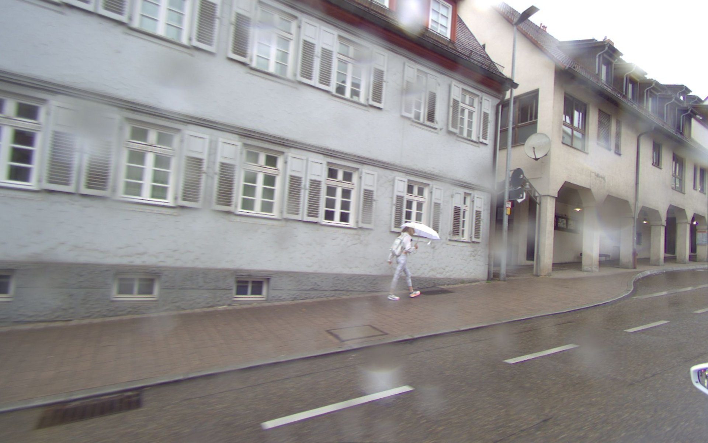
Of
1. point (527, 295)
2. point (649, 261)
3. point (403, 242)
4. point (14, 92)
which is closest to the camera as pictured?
point (14, 92)

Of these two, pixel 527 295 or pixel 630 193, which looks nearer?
pixel 527 295

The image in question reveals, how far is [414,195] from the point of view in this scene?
32.5 feet

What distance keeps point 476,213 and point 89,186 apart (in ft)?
31.4

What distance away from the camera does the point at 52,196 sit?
585cm

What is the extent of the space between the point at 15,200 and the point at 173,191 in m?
2.20

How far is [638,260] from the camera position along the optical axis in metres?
19.7

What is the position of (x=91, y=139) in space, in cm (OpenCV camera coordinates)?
(-443, -135, 605)

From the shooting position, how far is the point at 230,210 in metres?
7.28

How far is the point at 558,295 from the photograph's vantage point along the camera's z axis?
347 inches

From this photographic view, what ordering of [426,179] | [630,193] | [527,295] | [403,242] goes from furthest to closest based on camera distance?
[630,193] > [426,179] > [527,295] > [403,242]

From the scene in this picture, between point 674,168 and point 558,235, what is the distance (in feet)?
28.0

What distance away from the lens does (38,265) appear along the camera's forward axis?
571cm

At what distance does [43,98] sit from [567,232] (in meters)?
21.6

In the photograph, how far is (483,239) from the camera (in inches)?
444

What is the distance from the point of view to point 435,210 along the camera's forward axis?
401 inches

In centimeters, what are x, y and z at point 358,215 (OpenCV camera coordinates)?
(4, -21, 883)

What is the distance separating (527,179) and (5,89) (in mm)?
14481

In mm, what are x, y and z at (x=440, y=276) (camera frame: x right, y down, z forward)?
(2365, 1421, 10281)

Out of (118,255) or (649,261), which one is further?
(649,261)

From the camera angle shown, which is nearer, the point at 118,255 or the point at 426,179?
the point at 118,255

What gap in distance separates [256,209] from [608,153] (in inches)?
618

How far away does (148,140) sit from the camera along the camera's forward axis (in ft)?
21.7
